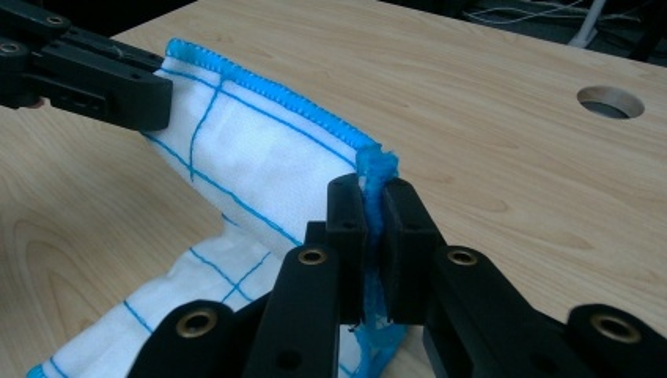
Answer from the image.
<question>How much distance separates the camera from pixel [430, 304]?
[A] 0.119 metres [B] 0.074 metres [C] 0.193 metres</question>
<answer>[B]</answer>
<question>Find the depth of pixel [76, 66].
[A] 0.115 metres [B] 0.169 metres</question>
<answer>[A]</answer>
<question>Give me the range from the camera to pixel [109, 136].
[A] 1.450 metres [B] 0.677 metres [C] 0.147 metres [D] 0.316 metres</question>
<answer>[D]</answer>
